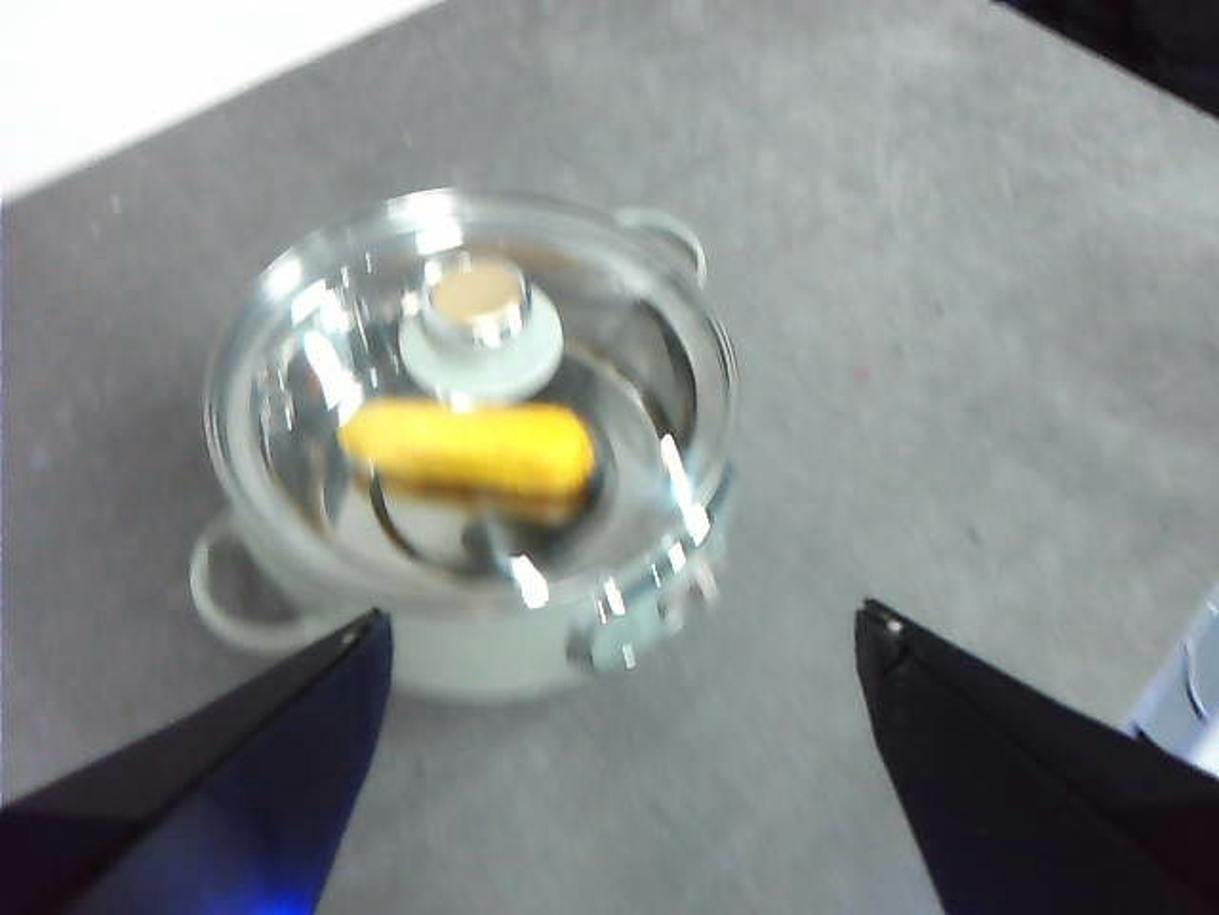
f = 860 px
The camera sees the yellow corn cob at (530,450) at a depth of 45 centimeters.
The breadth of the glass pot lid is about 24 centimeters.
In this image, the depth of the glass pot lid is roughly 36 centimeters.
